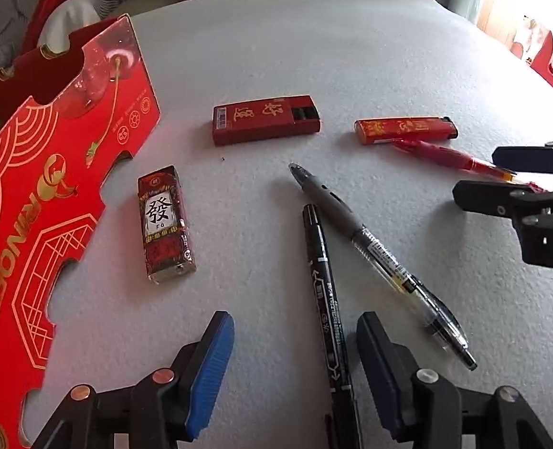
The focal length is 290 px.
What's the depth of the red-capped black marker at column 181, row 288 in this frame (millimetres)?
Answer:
I can't answer that: there isn't a red-capped black marker in the photo.
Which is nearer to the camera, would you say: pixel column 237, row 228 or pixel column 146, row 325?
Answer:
pixel column 146, row 325
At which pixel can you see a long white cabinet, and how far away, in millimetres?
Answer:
This photo doesn't show any long white cabinet.
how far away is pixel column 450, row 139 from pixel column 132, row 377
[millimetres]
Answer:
approximately 247 mm
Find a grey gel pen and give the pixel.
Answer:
column 378, row 255
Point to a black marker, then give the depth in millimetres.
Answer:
column 326, row 303, 119 mm
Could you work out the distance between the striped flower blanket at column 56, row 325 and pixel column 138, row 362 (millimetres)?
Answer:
I can't answer that: there isn't a striped flower blanket in the photo.
